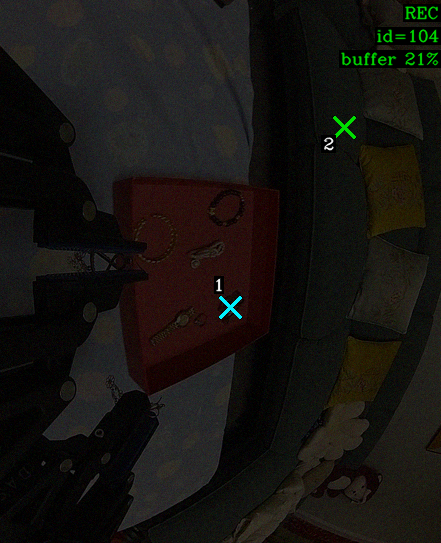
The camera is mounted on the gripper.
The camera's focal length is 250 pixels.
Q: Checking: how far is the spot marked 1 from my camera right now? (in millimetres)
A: 389 mm
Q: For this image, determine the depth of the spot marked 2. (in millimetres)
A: 736 mm
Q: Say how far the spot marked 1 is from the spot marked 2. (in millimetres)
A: 807 mm
